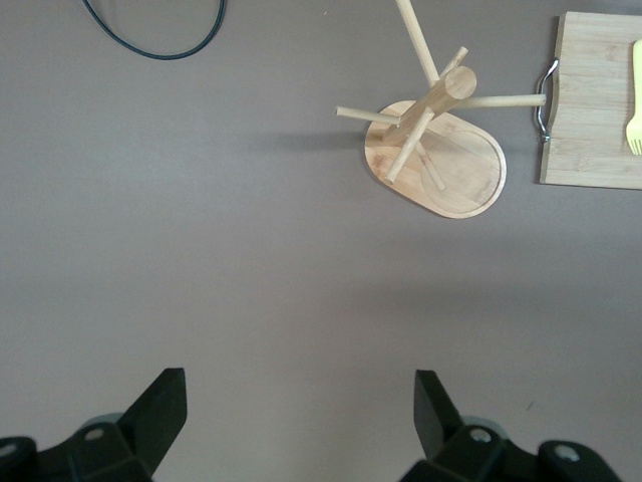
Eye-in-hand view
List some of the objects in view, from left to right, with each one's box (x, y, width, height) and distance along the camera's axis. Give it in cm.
1. wooden mug rack: [336, 0, 210, 218]; 57.3 cm
2. wooden cutting board: [541, 12, 101, 177]; 55.8 cm

